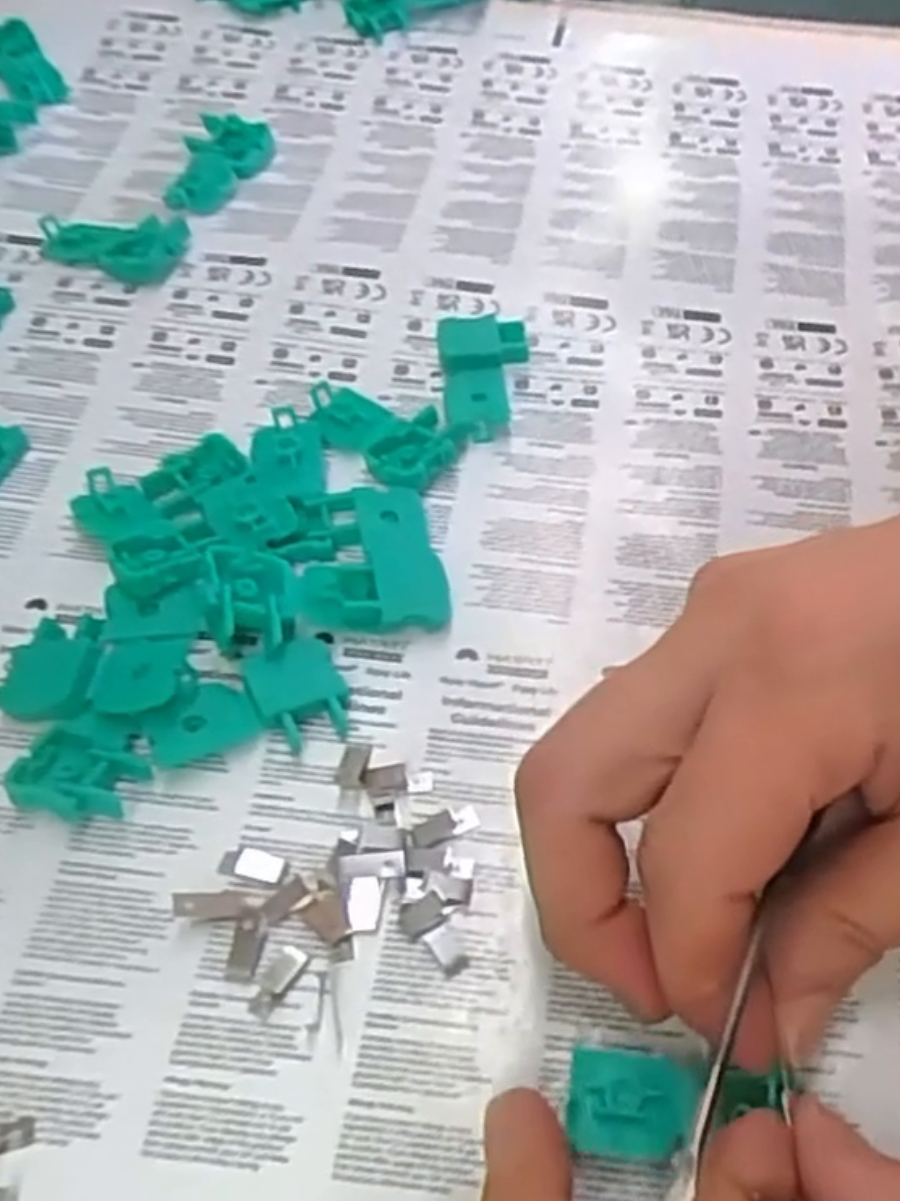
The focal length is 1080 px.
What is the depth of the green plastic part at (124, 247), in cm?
32.4
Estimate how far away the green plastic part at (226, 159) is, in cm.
35.1
